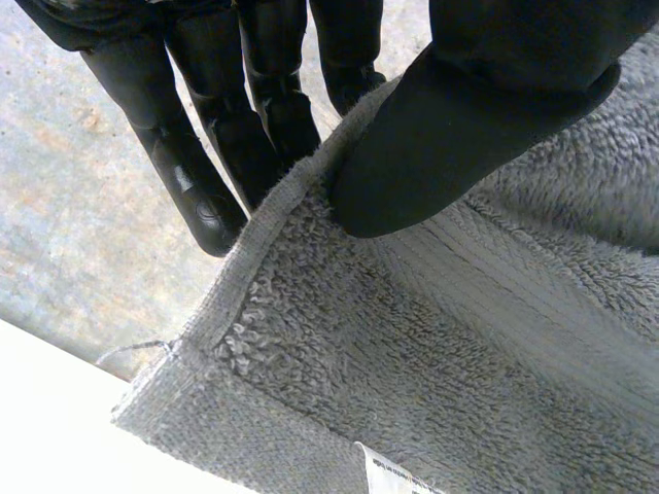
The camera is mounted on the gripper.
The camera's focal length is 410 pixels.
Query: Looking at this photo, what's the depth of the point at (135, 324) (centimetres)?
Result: roughly 66.4 centimetres
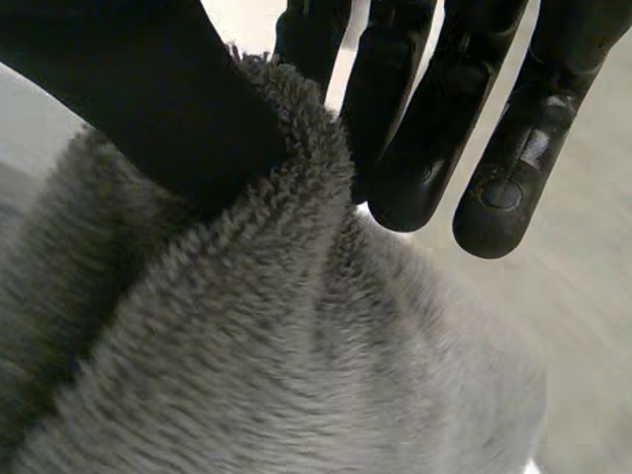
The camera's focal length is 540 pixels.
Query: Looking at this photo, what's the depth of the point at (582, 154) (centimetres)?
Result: roughly 68.9 centimetres
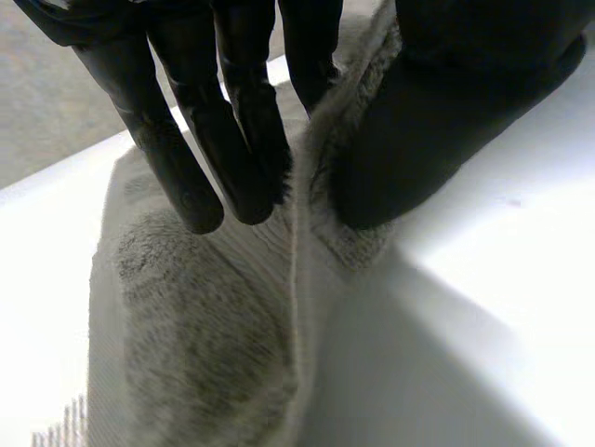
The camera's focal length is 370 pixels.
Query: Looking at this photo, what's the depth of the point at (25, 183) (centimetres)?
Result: roughly 54.3 centimetres
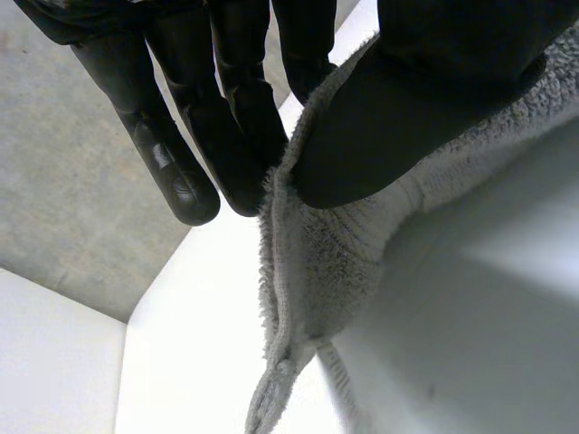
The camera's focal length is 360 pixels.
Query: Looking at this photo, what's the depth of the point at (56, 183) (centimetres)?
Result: roughly 60.2 centimetres
